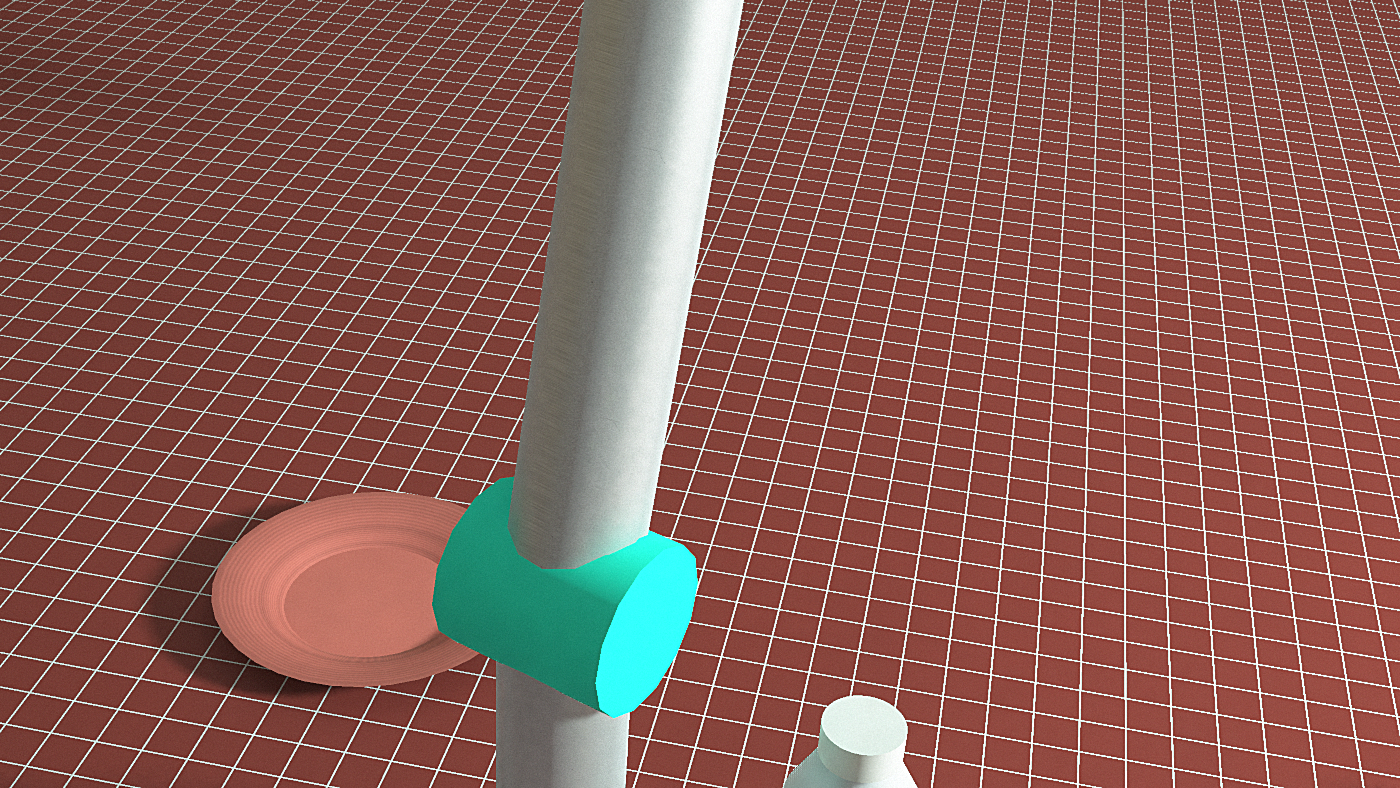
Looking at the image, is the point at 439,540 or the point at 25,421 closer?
the point at 439,540

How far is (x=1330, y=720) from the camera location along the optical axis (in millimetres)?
829

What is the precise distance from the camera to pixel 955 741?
0.801 m

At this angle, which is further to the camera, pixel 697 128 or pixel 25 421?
pixel 25 421

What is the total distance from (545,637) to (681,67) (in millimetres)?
183

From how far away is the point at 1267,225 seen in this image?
1.258 metres

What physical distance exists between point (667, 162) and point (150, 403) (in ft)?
1.818

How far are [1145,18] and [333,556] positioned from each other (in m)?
0.998

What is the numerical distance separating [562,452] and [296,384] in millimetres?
494

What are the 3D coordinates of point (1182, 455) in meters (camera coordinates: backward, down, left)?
(-1.007, 0.034, -0.268)

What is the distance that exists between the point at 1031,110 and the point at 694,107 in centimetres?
93.3

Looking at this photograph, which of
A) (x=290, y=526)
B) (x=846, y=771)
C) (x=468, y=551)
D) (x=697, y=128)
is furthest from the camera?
(x=290, y=526)

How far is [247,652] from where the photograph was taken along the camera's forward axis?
0.800 meters

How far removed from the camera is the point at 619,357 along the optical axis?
21.30 inches

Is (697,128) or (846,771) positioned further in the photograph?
(846,771)

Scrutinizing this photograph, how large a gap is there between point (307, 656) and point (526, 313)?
33.8 centimetres

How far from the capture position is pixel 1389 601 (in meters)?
0.906

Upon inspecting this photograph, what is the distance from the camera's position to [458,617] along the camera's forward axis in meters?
0.584

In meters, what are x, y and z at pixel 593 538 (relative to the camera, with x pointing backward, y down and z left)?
(-0.564, 0.045, 0.033)

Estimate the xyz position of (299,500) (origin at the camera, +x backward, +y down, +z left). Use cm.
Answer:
(-92.1, 5.4, 20.3)

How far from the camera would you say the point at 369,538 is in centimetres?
88.8

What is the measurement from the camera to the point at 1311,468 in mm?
1004

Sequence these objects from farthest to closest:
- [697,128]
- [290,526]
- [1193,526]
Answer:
[1193,526], [290,526], [697,128]
